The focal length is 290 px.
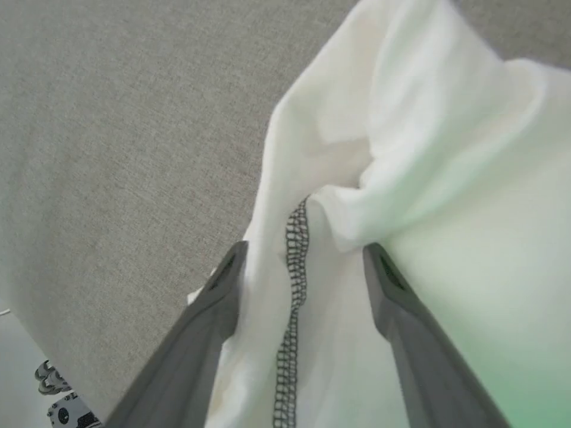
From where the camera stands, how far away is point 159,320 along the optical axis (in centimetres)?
15.9

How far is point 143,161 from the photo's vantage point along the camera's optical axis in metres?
0.169

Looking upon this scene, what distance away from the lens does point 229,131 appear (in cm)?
15.0

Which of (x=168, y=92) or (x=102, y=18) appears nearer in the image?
(x=168, y=92)

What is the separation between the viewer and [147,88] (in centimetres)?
17.4

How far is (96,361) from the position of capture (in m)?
0.183

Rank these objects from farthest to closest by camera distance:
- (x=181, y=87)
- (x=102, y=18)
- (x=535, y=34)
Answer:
(x=102, y=18), (x=181, y=87), (x=535, y=34)

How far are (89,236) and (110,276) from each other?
0.098 feet

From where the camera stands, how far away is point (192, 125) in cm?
15.9

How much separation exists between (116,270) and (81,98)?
116 mm

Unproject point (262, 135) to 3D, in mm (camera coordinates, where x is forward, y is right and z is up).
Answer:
(143, -11, 38)

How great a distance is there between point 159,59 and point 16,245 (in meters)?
0.175

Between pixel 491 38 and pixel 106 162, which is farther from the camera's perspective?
pixel 106 162

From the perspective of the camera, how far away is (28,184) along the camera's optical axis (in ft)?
0.706

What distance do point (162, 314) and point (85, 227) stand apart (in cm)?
7.8

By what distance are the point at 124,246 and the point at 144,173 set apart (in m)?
0.043

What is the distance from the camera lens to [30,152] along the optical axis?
0.706 feet

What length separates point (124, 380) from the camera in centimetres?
17.0

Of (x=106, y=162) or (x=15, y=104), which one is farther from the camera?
(x=15, y=104)

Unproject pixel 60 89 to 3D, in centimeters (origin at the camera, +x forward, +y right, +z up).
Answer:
(20.6, -15.4, 8.6)

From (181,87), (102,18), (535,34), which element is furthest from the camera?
(102,18)

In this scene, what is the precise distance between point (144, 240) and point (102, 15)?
0.164m

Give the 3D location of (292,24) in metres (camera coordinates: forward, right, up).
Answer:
(0.146, 0.003, 0.096)
